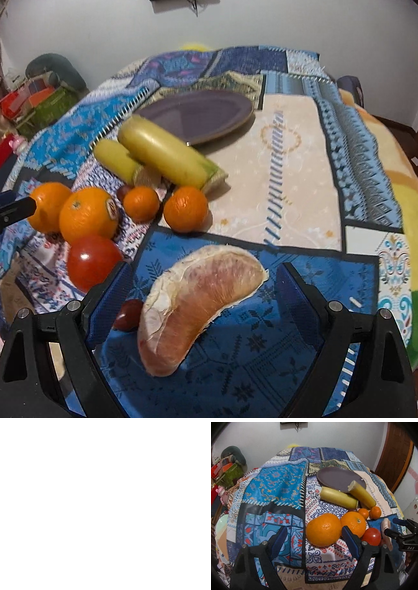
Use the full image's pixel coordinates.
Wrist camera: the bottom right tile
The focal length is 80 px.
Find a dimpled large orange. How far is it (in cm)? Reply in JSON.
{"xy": [323, 529], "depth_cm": 11.8}
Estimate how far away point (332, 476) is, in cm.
30.2
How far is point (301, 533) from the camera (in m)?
0.15
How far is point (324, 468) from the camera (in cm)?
31.7
